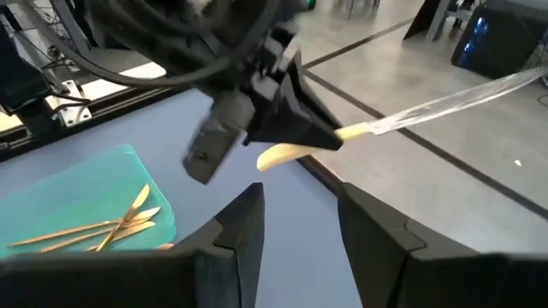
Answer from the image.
Operator: left or right to line up w/ the gold utensil at (x=139, y=200)? Return JSON.
Robot: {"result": "left"}
Operator: Check whether the end effector's approach axis comes within 0.55 inches of the handle at (x=284, y=152). Return JSON.
Robot: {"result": false}
Operator: Determine if the end effector, advanced 4 inches along its pointing direction, would still be short of the handle at (x=284, y=152). Return JSON.
Robot: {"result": true}
